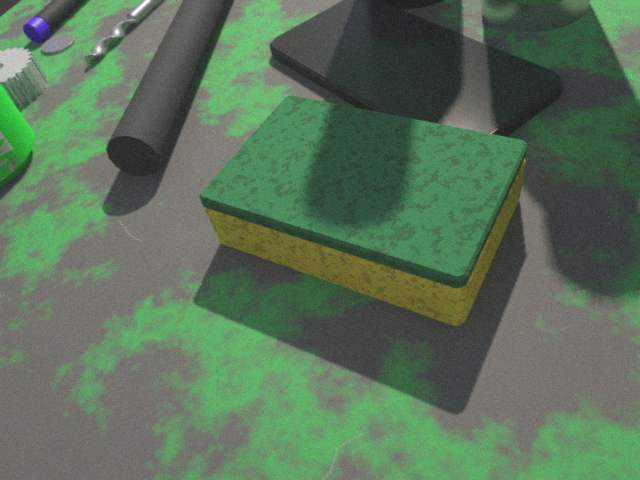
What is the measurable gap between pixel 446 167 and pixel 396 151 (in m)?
0.021

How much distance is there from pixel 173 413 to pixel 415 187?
112 millimetres

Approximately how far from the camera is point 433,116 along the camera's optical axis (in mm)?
250

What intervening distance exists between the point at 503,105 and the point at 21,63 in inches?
10.85

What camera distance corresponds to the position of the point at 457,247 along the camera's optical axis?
0.174 metres

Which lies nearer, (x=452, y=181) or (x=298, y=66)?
(x=452, y=181)

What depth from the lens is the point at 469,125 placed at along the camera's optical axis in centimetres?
24.2

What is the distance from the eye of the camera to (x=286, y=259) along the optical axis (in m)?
0.211

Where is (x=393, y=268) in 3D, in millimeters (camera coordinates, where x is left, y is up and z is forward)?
(-24, -9, 179)

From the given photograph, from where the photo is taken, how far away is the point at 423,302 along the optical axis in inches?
7.29

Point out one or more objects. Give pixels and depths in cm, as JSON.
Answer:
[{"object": "phone", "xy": [416, 68], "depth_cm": 27.7}, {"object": "coin", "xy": [57, 44], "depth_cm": 37.6}]

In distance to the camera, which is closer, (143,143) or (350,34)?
(143,143)

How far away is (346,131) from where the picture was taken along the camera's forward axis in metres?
0.221

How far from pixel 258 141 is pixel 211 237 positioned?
0.045 meters

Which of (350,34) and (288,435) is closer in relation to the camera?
(288,435)

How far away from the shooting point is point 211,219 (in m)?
0.218

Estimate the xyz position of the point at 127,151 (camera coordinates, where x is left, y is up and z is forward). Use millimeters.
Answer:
(89, 41, 257)

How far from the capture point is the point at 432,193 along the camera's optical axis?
191 mm
